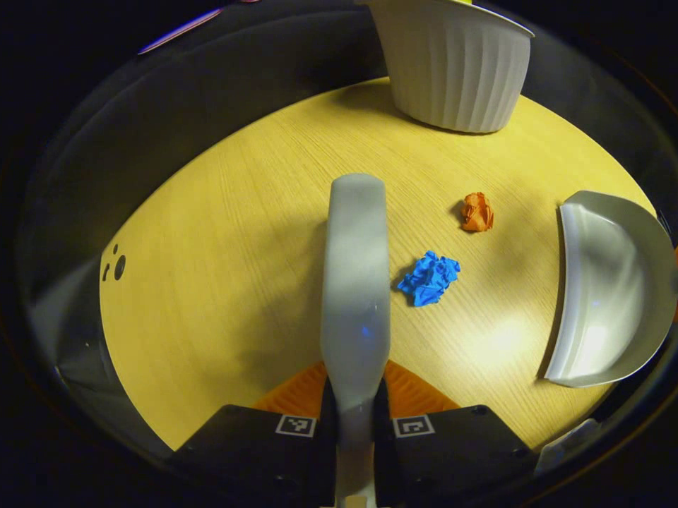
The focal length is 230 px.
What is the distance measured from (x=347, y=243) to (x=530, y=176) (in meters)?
0.278

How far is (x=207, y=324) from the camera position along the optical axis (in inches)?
8.16

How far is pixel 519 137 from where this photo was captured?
229mm

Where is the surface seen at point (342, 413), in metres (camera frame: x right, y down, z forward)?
(0.000, 0.094, 0.090)

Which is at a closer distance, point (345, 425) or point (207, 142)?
point (345, 425)

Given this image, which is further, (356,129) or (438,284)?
(356,129)

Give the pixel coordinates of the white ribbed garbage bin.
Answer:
[458,63]

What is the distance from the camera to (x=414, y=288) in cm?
16.8

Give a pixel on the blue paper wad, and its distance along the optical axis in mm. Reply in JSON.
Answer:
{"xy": [429, 277], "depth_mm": 163}

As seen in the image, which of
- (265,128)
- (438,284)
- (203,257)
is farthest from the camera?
(265,128)

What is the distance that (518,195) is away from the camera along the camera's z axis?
193 millimetres

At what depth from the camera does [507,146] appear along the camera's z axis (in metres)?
0.225

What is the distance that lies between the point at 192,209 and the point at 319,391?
1.089ft

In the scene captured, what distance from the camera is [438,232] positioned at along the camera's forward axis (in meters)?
0.196

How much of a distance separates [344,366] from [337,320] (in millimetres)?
28

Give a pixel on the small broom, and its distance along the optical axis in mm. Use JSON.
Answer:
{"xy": [356, 281], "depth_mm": 117}

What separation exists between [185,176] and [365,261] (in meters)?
0.419

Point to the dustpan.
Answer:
(607, 288)

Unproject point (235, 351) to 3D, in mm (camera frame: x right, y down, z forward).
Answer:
(-105, 108, 189)

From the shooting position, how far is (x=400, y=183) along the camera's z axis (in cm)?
22.8

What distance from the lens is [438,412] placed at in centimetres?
6.5

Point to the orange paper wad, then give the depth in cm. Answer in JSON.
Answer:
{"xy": [478, 212], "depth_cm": 18.1}
